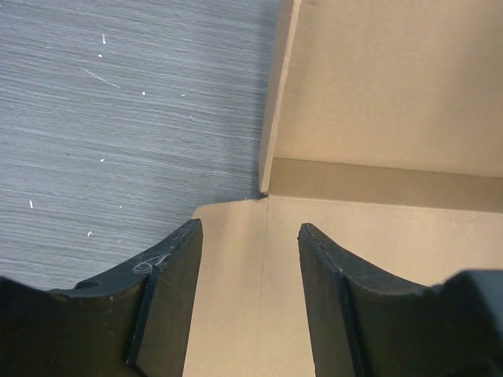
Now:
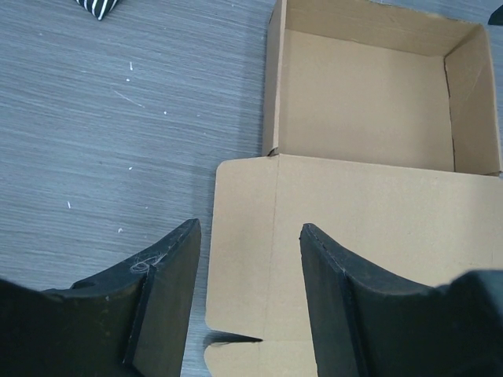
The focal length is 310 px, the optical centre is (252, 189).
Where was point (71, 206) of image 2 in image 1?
[33, 206]
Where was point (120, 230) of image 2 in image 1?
[90, 234]
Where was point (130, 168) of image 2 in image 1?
[102, 160]
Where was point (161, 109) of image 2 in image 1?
[139, 89]
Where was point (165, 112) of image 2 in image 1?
[144, 93]
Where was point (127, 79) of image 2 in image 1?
[99, 55]
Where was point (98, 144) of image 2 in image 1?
[65, 132]
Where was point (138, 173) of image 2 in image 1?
[111, 166]
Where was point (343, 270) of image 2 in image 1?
on the gripper
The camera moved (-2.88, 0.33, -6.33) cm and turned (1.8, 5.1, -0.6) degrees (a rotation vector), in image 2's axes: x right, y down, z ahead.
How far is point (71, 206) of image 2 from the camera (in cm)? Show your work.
Same point in image 1: (33, 206)
Lens distortion: small
Without the rotation = (33, 206) rotated by (-1.8, -5.1, 0.6) degrees = (-12, 215)
Disparity in x = -12 − 71 = -83 px
Pixels from centre = -12 − 252 = -264 px
Depth = (focal length × move right − pixels from centre × move ahead) ÷ disparity = (310 × (-2.88) − (-264) × (-6.33)) ÷ (-83) = (-892.8 − 1671.12) ÷ (-83) = -2563.92 ÷ (-83) = 30.9 cm
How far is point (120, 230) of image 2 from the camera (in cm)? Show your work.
Same point in image 1: (90, 234)
Lens distortion: small
Without the rotation = (90, 234) rotated by (-1.8, -5.1, 0.6) degrees = (52, 245)
Disparity in x = 52 − 120 = -68 px
Pixels from centre = 52 − 252 = -200 px
Depth = (focal length × move right − pixels from centre × move ahead) ÷ disparity = (310 × (-2.88) − (-200) × (-6.33)) ÷ (-68) = (-892.8 − 1266) ÷ (-68) = -2158.8 ÷ (-68) = 31.7 cm
